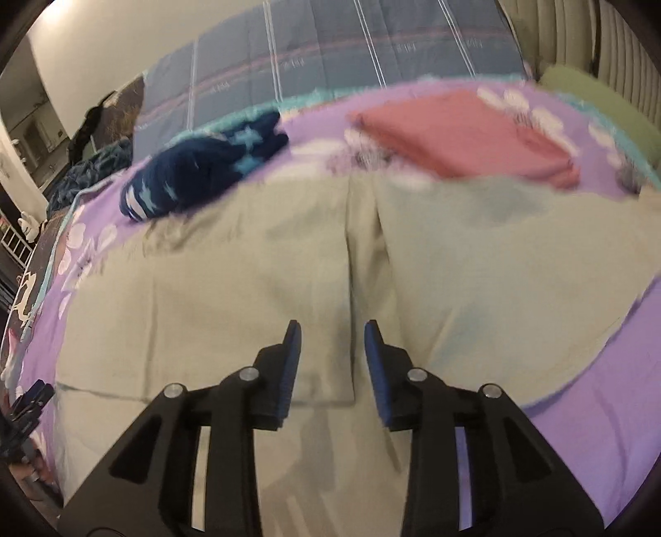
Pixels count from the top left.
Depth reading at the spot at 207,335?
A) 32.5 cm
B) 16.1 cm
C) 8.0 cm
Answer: B
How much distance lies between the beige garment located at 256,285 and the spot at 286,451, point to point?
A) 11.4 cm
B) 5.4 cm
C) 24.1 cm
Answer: A
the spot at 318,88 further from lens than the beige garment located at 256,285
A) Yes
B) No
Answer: A
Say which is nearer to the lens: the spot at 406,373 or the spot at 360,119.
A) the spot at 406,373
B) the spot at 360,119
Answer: A
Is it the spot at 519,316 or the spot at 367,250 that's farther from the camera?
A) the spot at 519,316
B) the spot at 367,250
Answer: B
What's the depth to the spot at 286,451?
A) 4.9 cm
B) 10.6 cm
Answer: B
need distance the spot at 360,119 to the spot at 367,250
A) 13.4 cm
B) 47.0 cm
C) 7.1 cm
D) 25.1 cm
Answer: D
